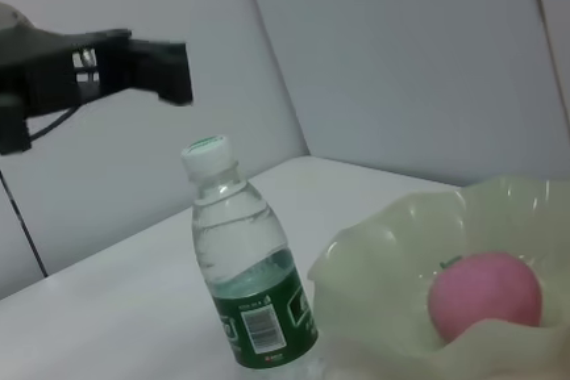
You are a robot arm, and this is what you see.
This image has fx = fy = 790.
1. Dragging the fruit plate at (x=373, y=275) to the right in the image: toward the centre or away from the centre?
Away from the centre.
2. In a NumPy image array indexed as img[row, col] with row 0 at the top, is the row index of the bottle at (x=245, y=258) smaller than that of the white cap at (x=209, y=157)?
No.
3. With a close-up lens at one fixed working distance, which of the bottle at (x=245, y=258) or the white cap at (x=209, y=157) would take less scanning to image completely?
The white cap.
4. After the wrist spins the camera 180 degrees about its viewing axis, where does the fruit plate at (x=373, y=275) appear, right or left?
Left.
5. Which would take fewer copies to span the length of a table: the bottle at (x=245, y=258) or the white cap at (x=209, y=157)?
The bottle.
